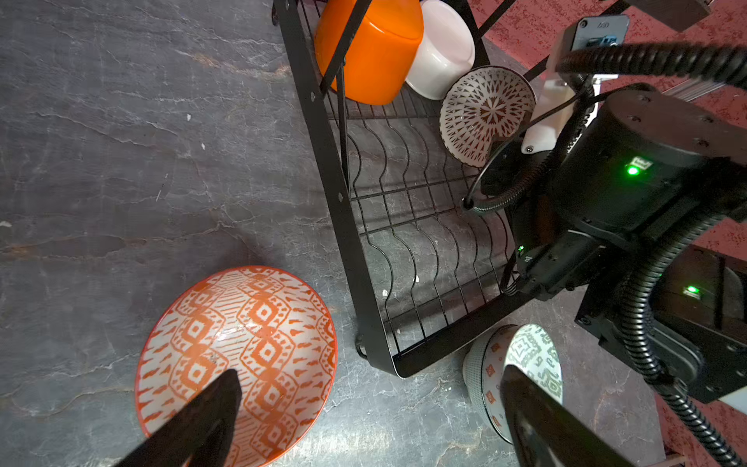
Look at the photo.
Given the gripper's current pointing direction, how far ahead of the fingertips is the orange-patterned bowl located at column 250, row 322?
=> 10.0 cm
Given the gripper's current pointing direction, how far ahead of the fingertips is the dish rack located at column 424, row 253?
=> 22.9 cm
Given the gripper's current pointing direction, how far ahead of the fingertips is the orange bowl located at column 382, row 51?
=> 24.7 cm
Given the gripper's current pointing direction, how far ahead of the fingertips is the plain white bowl located at column 444, row 57?
=> 31.5 cm
Seen from my wrist camera, is the plain white bowl located at column 444, row 57 above or below my line, and how far?
=> up 12.2 cm
How much left-right adjustment before the fingers are lined up with the orange bowl located at column 382, row 51?
=> right 1.6 cm
Give me the side offset to the orange-patterned bowl located at column 250, row 322, measured from the fingertips.
=> left 9.6 cm
